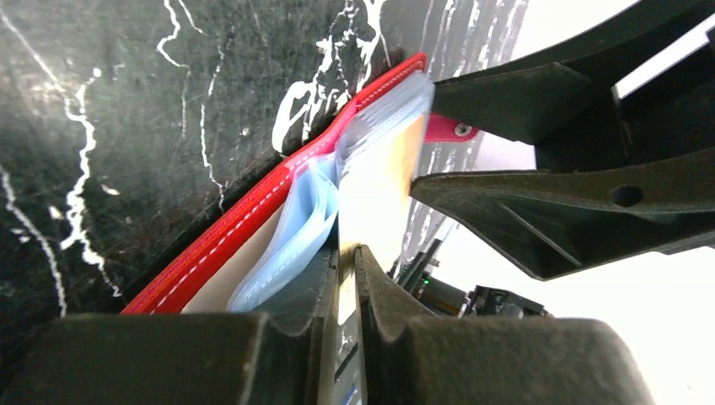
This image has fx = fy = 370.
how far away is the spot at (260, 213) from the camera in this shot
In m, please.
roughly 0.096 m

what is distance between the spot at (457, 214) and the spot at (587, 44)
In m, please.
roughly 0.096 m

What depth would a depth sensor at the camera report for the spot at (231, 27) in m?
roughly 0.072 m

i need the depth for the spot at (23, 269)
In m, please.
roughly 0.054 m

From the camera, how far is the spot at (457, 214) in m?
roughly 0.171 m

